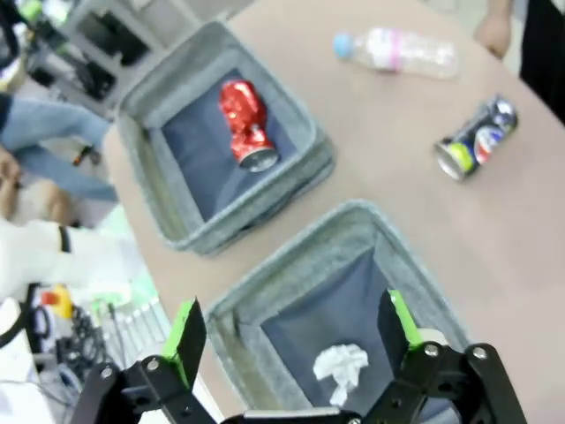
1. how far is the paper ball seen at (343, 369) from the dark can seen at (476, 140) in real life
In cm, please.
28.2 centimetres
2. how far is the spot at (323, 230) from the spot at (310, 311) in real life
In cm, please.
10.6 centimetres
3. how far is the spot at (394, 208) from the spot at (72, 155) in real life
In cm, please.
232.7 centimetres
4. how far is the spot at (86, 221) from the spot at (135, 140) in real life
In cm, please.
171.3 centimetres
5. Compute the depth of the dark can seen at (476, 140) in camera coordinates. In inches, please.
11.7 inches
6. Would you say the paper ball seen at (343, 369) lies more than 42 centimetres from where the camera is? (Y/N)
N
